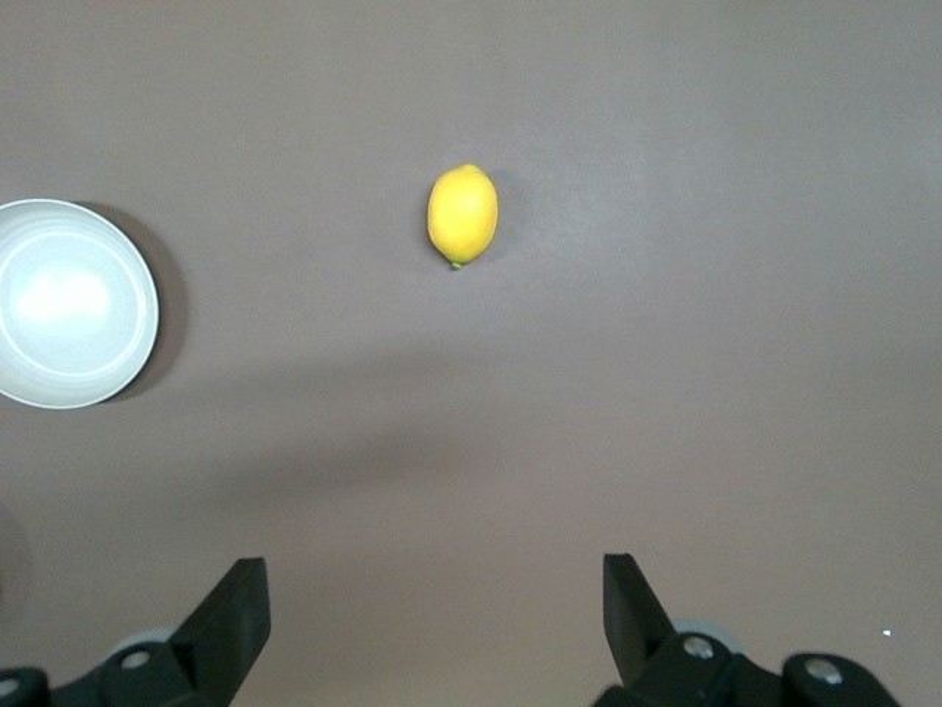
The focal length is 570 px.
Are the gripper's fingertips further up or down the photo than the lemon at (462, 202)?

The gripper's fingertips are further down in the photo.

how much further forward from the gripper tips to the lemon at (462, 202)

The lemon at (462, 202): 354mm.

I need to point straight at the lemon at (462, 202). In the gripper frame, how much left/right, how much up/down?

It's 4mm right and 154mm up in the gripper's frame.

